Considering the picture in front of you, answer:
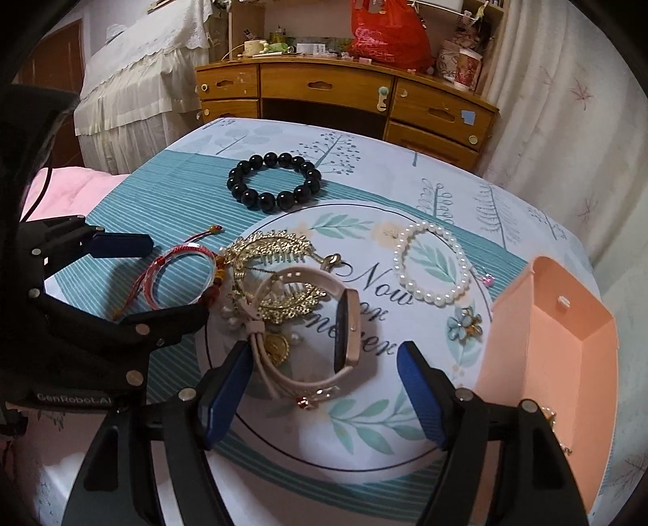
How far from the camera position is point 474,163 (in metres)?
0.692

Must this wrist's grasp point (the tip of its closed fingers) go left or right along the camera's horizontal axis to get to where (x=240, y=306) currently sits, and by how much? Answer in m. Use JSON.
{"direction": "left", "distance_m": 0.051}

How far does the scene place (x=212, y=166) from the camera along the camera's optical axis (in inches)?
9.57

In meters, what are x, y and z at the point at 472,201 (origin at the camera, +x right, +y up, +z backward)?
(0.171, 0.089, -0.240)

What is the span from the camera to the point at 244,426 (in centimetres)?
10.7

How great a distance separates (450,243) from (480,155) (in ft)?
2.470

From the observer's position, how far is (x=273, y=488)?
89 mm

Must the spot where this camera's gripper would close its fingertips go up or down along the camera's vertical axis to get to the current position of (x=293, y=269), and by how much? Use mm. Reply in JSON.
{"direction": "up", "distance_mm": 42}

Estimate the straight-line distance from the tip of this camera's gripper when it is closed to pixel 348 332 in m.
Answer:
0.019

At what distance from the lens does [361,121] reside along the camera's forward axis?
0.743 metres

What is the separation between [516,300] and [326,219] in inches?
6.10

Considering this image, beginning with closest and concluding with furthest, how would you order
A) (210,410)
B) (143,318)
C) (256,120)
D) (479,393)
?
(210,410)
(143,318)
(479,393)
(256,120)

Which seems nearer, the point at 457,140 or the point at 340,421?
the point at 340,421

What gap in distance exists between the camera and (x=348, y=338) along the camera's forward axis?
11.5 cm

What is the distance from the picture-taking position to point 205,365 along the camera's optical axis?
0.405 ft

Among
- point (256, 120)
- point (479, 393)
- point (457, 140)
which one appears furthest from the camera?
point (457, 140)

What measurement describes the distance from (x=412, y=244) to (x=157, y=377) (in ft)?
0.667

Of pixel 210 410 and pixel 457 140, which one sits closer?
pixel 210 410

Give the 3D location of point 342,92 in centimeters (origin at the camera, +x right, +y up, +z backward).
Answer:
(5.9, 63.7, -67.1)

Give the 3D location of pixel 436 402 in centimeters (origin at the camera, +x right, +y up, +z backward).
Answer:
(3.8, -4.3, -7.1)

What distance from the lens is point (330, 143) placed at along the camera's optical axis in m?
0.288

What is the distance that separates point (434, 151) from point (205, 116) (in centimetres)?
99.7

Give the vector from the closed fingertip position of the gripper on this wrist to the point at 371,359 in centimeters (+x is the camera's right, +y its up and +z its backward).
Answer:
(2.5, -0.9, -0.4)

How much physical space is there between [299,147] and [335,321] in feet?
0.756

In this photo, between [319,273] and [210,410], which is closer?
[210,410]

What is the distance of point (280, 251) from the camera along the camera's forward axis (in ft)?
0.568

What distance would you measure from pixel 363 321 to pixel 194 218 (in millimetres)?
163
